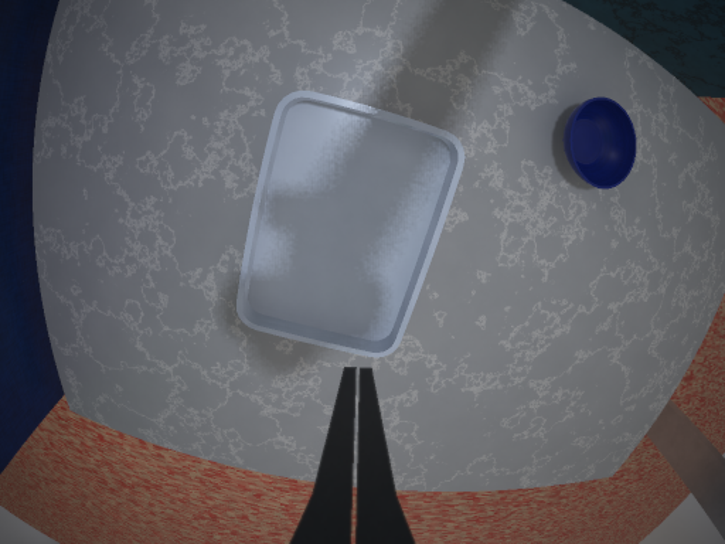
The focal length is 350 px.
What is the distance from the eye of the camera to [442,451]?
52.3cm

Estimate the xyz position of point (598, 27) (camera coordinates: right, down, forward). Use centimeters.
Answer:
(29.7, -30.8, 29.9)

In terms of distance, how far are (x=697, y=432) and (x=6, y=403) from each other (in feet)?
5.792

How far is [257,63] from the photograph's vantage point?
12.45 inches

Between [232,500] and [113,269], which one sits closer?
[113,269]

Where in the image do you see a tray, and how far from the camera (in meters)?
[344, 223], 0.381 meters

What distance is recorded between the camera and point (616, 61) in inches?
12.39

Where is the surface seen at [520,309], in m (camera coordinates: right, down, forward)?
(0.208, 0.049, 0.432)

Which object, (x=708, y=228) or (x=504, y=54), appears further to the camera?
(x=708, y=228)

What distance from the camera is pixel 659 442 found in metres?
0.839

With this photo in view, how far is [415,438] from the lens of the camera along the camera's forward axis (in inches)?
19.99

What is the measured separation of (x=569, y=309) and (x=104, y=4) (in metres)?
0.745

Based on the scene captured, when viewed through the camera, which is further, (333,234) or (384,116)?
(333,234)

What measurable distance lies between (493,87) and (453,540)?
8.181 ft

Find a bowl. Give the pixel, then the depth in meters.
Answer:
(601, 142), 0.350 meters

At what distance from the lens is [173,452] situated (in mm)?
1403

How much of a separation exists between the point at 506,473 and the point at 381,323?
43.4 cm

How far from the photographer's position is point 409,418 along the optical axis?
491mm

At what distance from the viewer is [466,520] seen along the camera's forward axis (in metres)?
1.700
